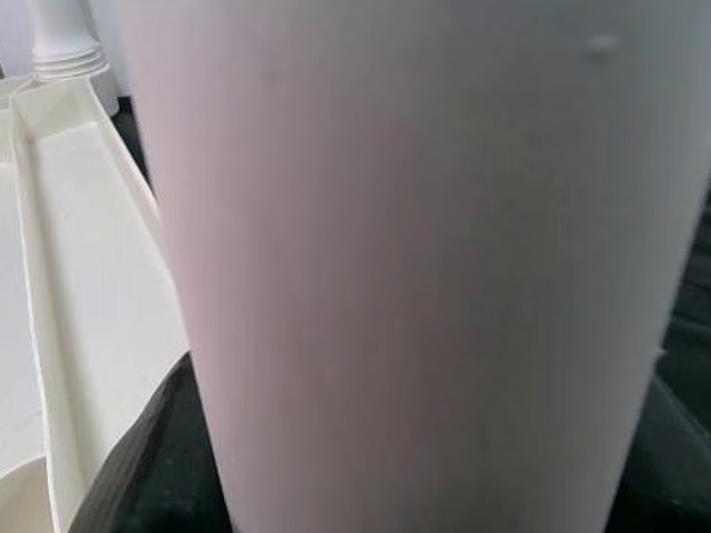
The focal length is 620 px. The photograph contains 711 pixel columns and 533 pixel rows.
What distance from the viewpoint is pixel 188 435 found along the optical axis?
6.2 cm

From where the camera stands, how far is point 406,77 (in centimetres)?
4.4

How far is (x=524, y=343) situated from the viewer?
0.054 meters

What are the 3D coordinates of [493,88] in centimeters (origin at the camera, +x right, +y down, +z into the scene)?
(1.0, -1.3, 4.5)

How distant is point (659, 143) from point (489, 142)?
0.015m

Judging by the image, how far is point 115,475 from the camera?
6.0 centimetres

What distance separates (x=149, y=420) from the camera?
66 millimetres

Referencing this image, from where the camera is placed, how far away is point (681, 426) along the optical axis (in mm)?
63

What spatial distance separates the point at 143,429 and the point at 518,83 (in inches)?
1.98

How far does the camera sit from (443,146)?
0.152ft

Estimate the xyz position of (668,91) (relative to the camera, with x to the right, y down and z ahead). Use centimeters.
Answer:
(2.4, -1.3, 4.8)

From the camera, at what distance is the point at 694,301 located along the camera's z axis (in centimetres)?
29.3

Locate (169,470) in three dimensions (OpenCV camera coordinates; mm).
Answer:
(-18, 20, 59)

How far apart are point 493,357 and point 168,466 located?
0.108ft

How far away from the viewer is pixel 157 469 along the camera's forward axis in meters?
0.059

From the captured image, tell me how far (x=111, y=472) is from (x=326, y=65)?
45mm
